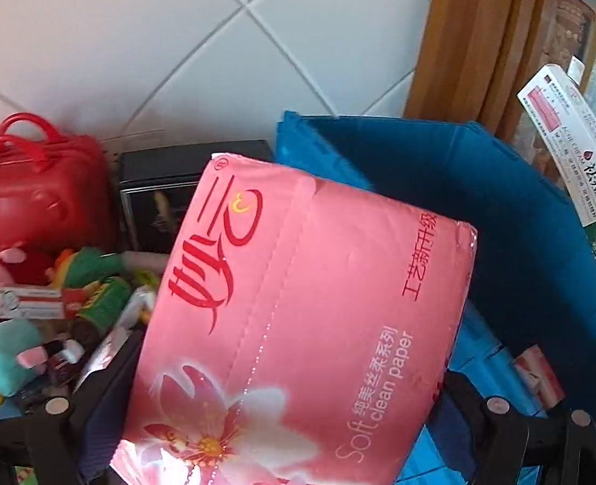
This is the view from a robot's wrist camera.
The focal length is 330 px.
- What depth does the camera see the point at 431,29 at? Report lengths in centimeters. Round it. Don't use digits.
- Sixty-two centimetres.
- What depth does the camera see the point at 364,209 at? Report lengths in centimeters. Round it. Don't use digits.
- Nine centimetres.
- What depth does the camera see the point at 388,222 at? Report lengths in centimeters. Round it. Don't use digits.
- Nine centimetres.
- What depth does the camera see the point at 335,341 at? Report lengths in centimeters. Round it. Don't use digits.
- Eight centimetres.
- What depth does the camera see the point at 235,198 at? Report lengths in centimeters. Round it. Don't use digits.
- Nine centimetres.
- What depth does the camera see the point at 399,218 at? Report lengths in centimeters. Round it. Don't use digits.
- Nine centimetres.
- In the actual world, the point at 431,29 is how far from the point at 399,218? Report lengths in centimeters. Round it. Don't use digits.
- Seventy-eight centimetres.
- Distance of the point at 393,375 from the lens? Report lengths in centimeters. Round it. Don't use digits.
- Eight centimetres.
